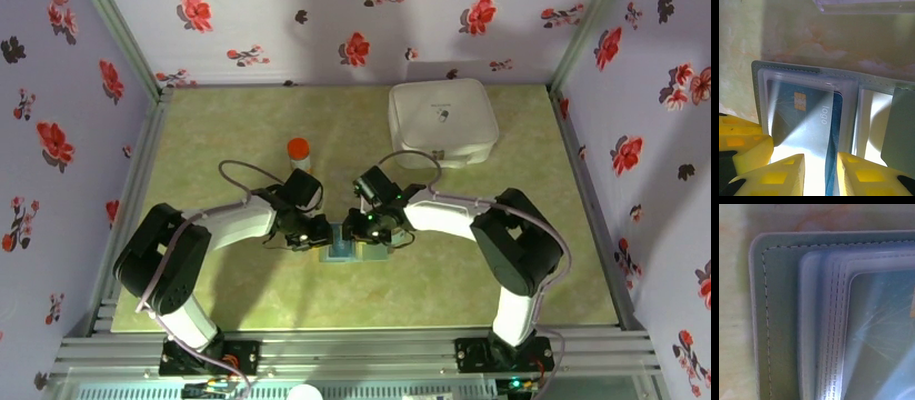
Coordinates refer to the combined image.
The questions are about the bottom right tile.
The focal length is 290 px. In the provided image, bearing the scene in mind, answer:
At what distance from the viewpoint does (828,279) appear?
0.250 feet

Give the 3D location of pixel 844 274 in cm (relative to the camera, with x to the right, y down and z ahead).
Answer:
(0.7, -0.7, 7.7)

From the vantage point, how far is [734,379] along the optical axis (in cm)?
8.6

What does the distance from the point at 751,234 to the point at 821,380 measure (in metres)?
0.046

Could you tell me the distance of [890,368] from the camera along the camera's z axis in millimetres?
94

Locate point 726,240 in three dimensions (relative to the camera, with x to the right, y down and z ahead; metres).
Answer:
(-0.023, -0.016, 0.074)

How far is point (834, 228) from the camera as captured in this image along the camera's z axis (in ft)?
0.282

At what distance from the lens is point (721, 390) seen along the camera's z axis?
0.085 m

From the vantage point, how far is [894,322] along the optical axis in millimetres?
89

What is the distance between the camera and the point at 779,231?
0.079 metres

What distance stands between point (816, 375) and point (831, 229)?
0.044 metres

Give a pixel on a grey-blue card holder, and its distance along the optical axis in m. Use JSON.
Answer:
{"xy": [778, 326], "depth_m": 0.085}

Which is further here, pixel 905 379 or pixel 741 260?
pixel 905 379

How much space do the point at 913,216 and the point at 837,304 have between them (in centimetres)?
4.3

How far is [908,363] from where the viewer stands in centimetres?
9.7

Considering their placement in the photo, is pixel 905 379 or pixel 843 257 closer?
pixel 843 257

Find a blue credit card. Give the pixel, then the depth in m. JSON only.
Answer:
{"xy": [905, 340], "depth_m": 0.093}

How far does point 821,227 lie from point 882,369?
49 mm
